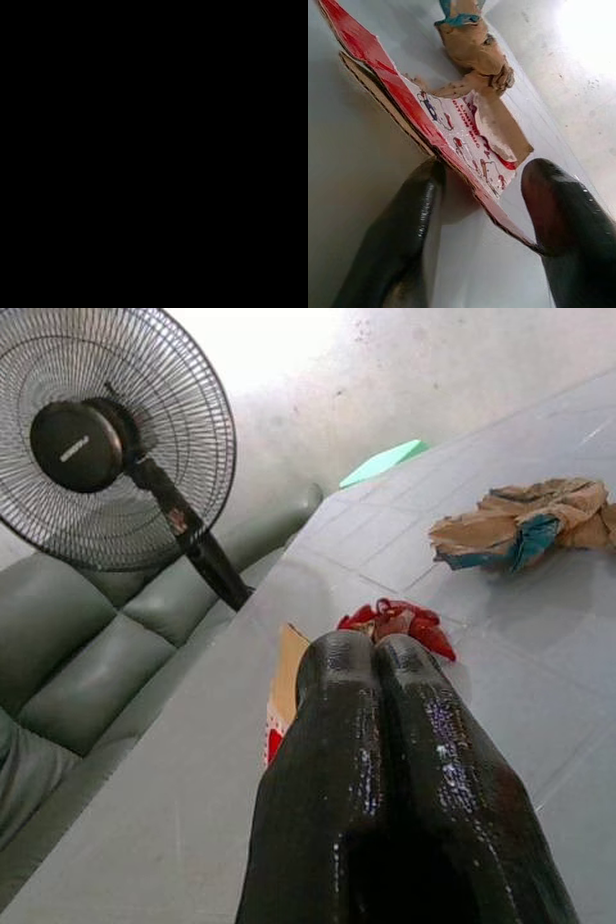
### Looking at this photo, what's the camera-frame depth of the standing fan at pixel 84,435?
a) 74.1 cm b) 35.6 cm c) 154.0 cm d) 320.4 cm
a)

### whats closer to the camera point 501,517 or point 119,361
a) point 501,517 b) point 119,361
a)

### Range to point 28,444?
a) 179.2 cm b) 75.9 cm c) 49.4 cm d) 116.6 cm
b)

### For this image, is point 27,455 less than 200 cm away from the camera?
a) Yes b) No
a)

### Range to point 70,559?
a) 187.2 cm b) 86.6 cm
b)

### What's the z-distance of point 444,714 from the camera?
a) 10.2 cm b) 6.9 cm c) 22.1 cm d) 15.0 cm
b)

